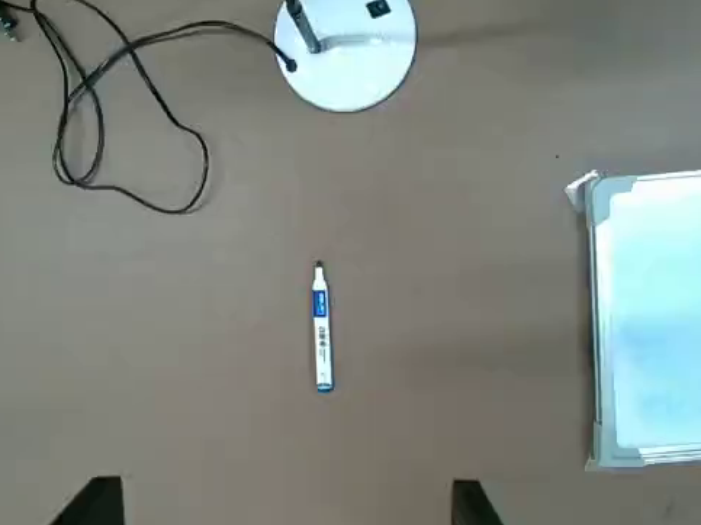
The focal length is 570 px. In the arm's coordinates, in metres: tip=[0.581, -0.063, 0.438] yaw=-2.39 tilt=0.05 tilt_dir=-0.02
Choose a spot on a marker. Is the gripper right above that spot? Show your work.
Marker: pixel (322, 331)
Going straight down, the gripper lands at: (335, 315)
Error right in the image ≈ -0.012 m
Error up in the image ≈ -0.016 m
Image right, in the arm's axes = (cos(yaw), sin(yaw)) = (cos(-2.39), sin(-2.39)) = (-0.731, -0.683)
Image up, in the arm's axes = (-sin(yaw), cos(yaw)) = (0.683, -0.731)
Move = error right * image right + error up * image up = -0.012 * (-0.731, -0.683) + (-0.016) * (0.683, -0.731) = (-0.002, 0.020) m
Target = tip + move = (0.581, -0.063) + (-0.002, 0.020) = (0.579, -0.043) m
Length of the move = sqrt((-0.002)^2 + 0.020^2) = 0.02010 m
Lined up (within 0.02 m)? 0.02010 >= 0.02, so no
